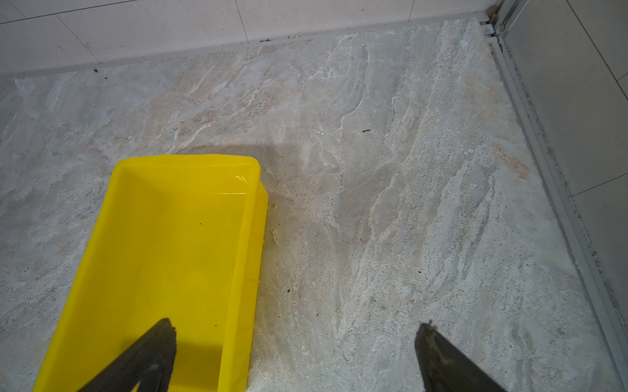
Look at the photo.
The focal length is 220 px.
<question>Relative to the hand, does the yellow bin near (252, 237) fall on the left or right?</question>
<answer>Left.</answer>
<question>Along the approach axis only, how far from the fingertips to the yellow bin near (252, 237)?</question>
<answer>~137 millimeters.</answer>
